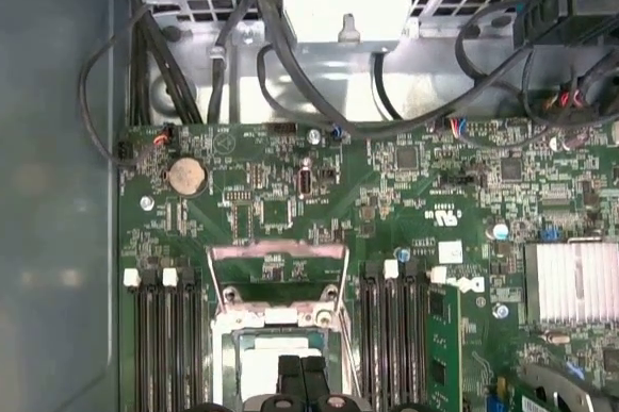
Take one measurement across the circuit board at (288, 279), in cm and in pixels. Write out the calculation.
Real size ≈ 21.7 cm
Opposite edges: (124, 279), (526, 280)
Size in pixels = √((526 − 124)² + (280 − 279)²) = 402 px
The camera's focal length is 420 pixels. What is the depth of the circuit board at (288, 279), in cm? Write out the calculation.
Distance = focal length × real size / size in pixels = 420 × 21.7 / 402 = 22.7 cm
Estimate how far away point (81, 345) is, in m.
0.198
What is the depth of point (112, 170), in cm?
23.4
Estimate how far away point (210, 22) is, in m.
0.248
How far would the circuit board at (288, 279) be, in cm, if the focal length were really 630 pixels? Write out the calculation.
Distance = focal length × real size / size in pixels = 630 × 21.7 / 402 = 34.0 cm
